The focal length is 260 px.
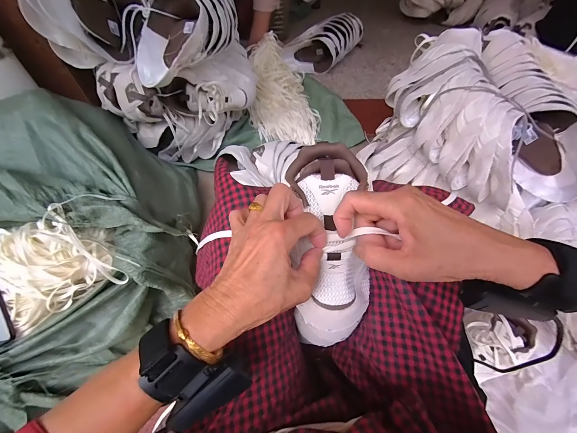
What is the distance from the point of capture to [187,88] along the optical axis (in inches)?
26.78

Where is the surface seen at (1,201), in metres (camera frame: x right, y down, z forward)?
(-0.527, -0.028, 0.484)

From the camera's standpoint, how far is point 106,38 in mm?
581

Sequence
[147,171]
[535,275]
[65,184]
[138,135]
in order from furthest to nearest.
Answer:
1. [138,135]
2. [147,171]
3. [65,184]
4. [535,275]

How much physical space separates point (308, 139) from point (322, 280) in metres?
0.69

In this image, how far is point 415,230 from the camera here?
217 mm

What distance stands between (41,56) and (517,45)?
1.16m

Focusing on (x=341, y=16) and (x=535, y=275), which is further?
(x=341, y=16)

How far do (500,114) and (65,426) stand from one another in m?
0.72

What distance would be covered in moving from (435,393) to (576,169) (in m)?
0.56

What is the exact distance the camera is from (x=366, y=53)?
1.22 m

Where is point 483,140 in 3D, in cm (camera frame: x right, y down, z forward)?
(38.1, -14.9, 51.1)

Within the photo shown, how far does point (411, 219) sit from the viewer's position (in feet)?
0.71

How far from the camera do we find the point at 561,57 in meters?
0.93

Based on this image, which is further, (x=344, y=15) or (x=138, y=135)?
(x=344, y=15)

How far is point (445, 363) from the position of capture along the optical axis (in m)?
0.26

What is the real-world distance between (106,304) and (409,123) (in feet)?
2.60

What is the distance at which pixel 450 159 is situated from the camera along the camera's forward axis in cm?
55.1

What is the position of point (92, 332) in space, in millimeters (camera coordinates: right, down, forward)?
(-414, 245, 556)

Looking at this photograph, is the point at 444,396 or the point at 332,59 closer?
the point at 444,396

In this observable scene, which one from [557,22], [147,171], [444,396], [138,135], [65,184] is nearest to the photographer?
[444,396]

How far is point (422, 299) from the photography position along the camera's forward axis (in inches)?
11.55

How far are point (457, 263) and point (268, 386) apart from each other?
23.1cm
